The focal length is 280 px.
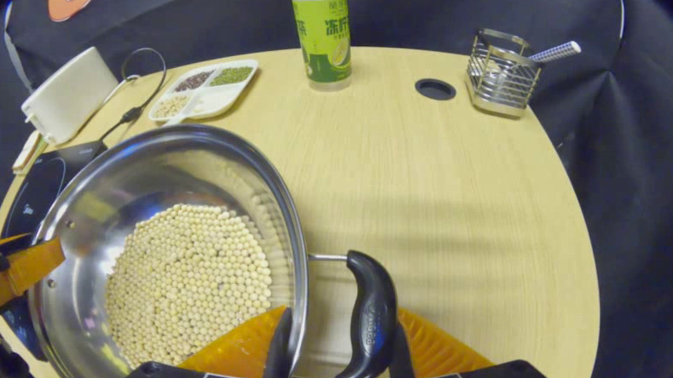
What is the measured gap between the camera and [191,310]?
17.3 centimetres

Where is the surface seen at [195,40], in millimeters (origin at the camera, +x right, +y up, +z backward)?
(-332, 414, -503)

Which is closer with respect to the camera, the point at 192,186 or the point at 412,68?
the point at 192,186

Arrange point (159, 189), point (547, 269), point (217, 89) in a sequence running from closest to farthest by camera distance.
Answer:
point (547, 269) < point (159, 189) < point (217, 89)

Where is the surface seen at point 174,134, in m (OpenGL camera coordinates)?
(-0.133, 0.053, -0.194)

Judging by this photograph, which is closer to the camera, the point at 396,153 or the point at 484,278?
the point at 484,278

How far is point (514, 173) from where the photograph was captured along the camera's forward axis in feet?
0.802

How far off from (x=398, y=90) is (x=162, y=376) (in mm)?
389

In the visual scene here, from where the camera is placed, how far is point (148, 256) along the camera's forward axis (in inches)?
8.00

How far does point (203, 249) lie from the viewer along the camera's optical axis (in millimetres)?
207

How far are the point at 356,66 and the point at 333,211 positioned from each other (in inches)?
11.47

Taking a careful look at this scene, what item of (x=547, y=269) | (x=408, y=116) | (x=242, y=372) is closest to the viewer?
(x=242, y=372)

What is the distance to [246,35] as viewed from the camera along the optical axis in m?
0.511

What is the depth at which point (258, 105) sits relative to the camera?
1.125ft

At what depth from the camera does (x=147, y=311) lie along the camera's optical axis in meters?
0.171

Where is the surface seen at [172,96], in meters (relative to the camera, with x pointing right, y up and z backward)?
(-0.261, 0.174, -0.361)

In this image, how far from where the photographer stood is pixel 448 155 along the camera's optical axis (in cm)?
26.4

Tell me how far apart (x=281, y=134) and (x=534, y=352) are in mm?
350

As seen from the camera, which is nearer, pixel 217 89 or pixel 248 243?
pixel 248 243

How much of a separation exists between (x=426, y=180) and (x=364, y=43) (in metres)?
0.464

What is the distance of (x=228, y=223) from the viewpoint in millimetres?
219

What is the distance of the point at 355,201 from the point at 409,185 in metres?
0.053

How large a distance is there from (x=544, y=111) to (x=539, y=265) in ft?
2.149
